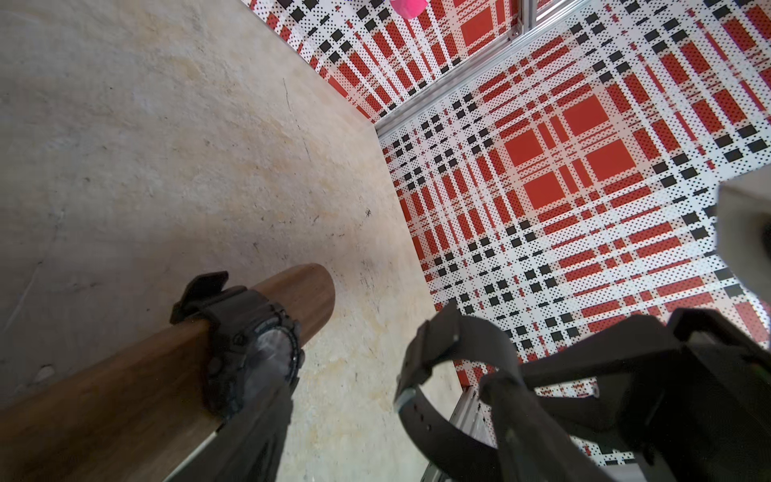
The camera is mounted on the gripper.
- TCP move to the brown wooden stand at (119, 422) (L/R, U/D, F/B): 9.3 centimeters to the left / 0.6 centimeters down / 0.6 centimeters back.
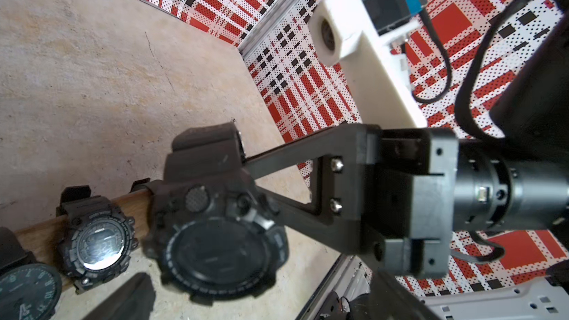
- TCP move to the black watch at (20, 284) (L/R, U/D, F/B): 14.8 centimeters to the left / 4.5 centimeters down / 3.1 centimeters forward.
